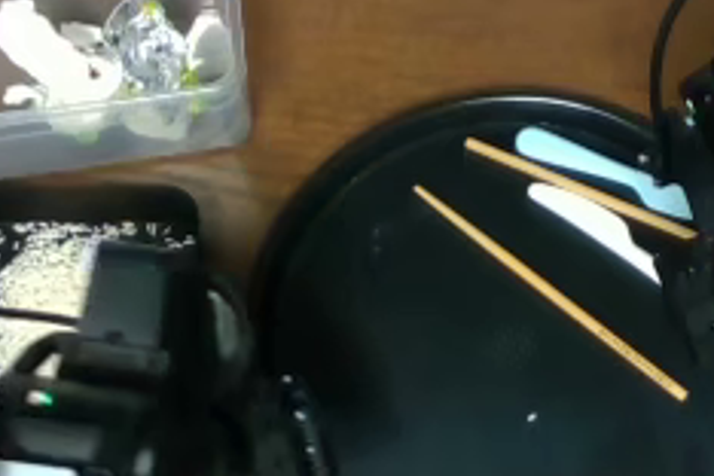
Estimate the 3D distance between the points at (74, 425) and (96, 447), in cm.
1.6
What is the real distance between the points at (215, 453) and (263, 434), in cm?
4.4
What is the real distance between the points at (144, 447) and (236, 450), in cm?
14.4
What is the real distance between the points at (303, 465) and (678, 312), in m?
0.213
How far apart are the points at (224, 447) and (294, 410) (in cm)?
6.4
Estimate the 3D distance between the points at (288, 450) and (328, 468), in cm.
2.7
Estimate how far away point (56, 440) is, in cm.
56.2
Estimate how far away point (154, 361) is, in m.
0.633
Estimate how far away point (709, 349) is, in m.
0.728
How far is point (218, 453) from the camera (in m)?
0.702
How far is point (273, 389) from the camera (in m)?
0.742
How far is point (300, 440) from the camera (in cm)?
75.4
